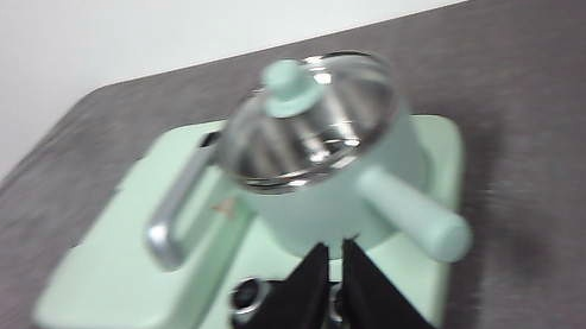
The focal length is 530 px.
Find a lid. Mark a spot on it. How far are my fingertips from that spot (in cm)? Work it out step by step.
Where the fingertips would meet: at (337, 259), depth ≈ 12.3 cm
Lid: at (325, 108), depth ≈ 42.6 cm
Forward = object depth - fingertip depth = 42.6 - 12.3 = 30.3 cm
Right of the fingertips ≈ -0.7 cm
Down from the fingertips ≈ -4.8 cm
Straight-line distance = √(forward² + right² + down²) = √(30.3² + (-0.7)² + (-4.8)²) = 30.7 cm
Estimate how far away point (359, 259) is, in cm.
11.0
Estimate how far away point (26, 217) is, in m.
0.777
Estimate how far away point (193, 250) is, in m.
0.439
